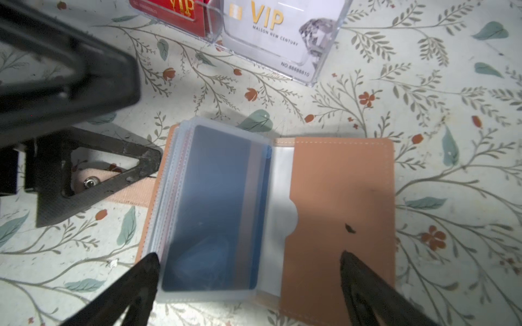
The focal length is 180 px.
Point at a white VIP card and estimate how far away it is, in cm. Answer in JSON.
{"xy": [281, 33], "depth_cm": 13.8}
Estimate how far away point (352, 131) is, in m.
0.148
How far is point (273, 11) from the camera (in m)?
0.132
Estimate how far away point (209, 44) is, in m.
0.170
